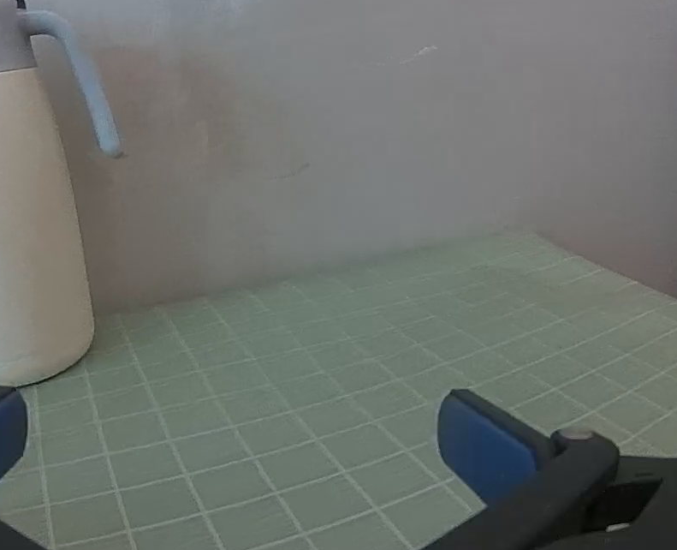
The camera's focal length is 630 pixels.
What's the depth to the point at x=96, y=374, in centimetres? 40 centimetres
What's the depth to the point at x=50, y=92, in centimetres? 43 centimetres
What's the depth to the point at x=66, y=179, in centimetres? 39 centimetres
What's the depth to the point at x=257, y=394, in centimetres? 38 centimetres
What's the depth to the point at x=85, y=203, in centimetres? 48 centimetres
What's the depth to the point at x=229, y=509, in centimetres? 28 centimetres
